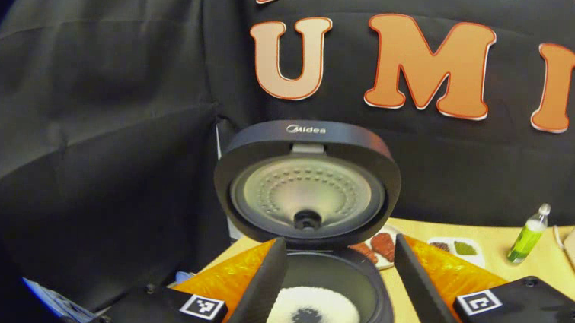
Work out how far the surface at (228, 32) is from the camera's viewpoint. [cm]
Close to 85.1 cm.
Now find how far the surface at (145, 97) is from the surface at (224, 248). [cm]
Just about 94.6 cm.
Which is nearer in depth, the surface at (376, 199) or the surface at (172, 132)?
The surface at (376, 199), by the look of it.
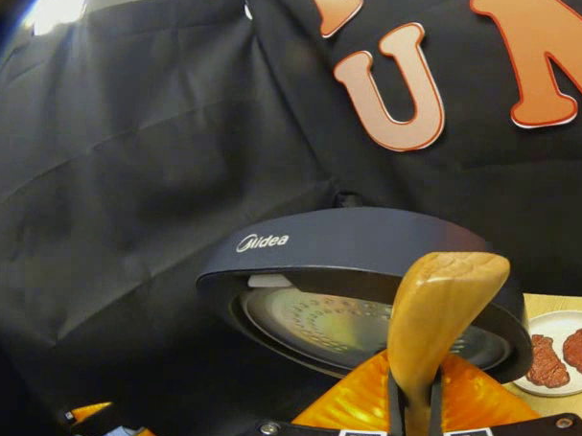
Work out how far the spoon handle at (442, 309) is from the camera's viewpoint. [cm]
Close to 7.9 cm.
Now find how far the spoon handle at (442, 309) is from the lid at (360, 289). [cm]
Just about 3.9 cm.
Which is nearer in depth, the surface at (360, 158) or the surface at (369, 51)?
The surface at (369, 51), by the look of it.
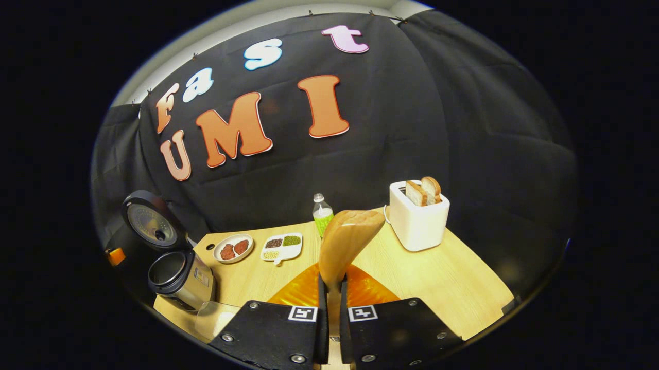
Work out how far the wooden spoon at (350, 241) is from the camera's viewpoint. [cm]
Close to 8.9 cm.
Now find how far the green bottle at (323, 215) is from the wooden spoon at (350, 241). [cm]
Just about 38.7 cm.
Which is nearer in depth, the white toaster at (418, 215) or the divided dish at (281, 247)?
The white toaster, by the look of it.
